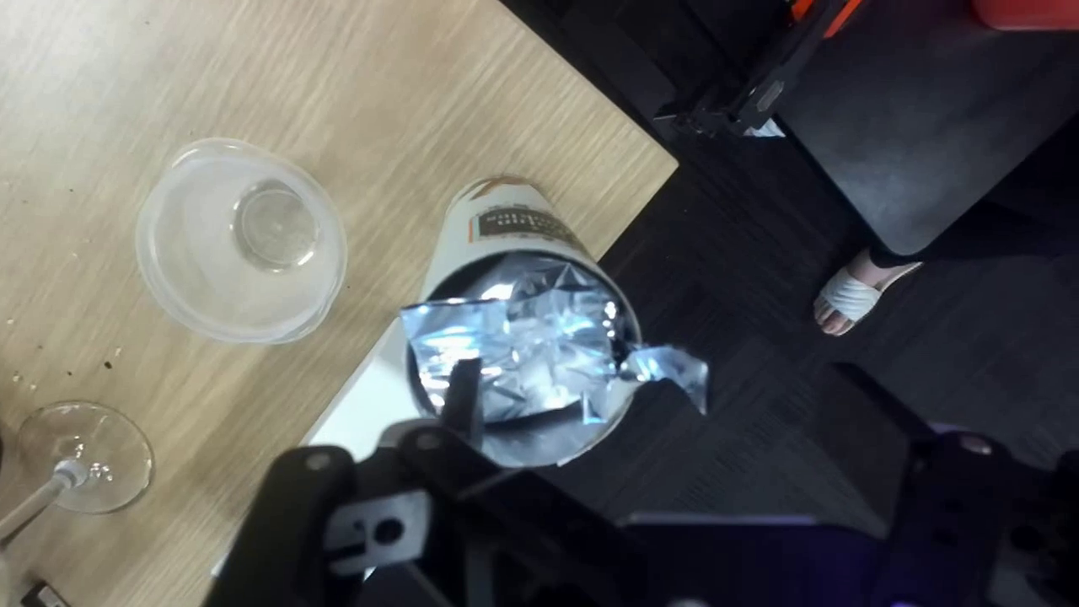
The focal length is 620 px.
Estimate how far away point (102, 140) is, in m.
0.34
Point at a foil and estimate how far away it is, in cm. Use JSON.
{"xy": [537, 319], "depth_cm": 17.7}
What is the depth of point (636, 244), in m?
1.16
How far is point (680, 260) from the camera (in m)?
1.18
